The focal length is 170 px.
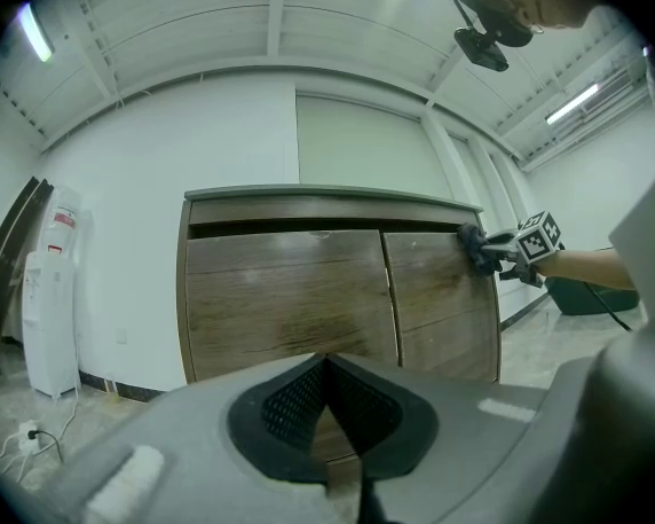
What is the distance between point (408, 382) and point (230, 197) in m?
0.346

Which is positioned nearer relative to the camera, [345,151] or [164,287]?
[164,287]

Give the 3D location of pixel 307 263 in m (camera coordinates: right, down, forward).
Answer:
(-0.034, 0.002, 0.288)

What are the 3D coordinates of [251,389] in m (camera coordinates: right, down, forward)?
(-0.034, 0.057, 0.062)

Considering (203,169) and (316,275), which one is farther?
(203,169)

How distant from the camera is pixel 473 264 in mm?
387

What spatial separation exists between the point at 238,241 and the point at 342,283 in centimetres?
19.1

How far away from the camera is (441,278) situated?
349mm

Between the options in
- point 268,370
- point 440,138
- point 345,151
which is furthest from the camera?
point 440,138

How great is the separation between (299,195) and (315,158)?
46.21 inches

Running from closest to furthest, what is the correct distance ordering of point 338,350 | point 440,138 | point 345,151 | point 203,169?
1. point 338,350
2. point 203,169
3. point 345,151
4. point 440,138

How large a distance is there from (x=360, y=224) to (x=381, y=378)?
293mm

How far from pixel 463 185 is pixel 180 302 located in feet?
6.967

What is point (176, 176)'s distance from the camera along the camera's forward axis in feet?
2.510

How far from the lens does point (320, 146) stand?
50.73 inches

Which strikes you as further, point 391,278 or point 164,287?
point 164,287

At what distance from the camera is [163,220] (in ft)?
2.301

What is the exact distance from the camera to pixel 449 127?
1.777m

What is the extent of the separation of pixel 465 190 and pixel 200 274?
2.046 m

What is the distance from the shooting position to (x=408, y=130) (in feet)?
5.254

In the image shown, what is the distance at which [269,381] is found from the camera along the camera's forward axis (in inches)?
2.77

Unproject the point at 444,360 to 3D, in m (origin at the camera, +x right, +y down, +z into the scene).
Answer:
(0.263, 0.216, 0.310)

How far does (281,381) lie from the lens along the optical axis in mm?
71
